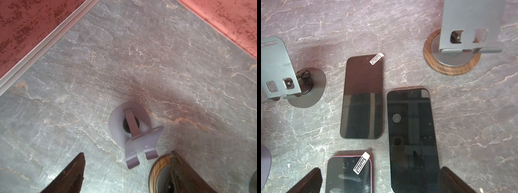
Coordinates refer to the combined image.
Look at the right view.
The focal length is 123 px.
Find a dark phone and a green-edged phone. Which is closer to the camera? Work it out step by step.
Dark phone: pixel (363, 98), depth ≈ 21.5 cm
Green-edged phone: pixel (411, 143), depth ≈ 18.3 cm
Depths: 18.3 < 21.5
Closer to the camera: green-edged phone
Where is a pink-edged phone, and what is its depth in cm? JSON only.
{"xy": [350, 187], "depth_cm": 17.7}
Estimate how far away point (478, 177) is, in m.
0.165
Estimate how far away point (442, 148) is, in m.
0.182
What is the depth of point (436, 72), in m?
0.217
